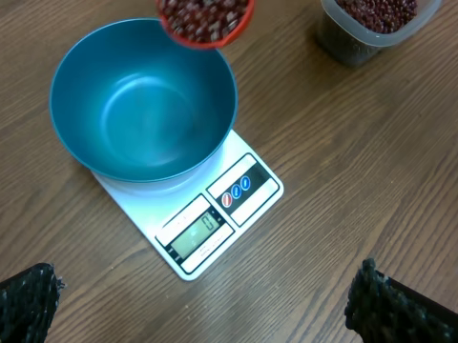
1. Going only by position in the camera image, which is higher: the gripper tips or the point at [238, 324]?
The gripper tips
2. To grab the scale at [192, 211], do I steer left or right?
Left
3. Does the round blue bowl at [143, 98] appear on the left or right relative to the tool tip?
Left
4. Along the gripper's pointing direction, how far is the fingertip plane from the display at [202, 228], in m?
0.197 m
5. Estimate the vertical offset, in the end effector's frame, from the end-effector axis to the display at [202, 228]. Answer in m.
0.125 m down
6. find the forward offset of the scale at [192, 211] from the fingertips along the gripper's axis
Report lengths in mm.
207 mm
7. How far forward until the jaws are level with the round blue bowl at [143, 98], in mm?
276 mm
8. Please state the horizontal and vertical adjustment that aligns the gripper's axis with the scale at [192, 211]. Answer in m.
0.018 m left, 0.110 m down
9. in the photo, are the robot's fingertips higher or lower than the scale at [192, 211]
Lower
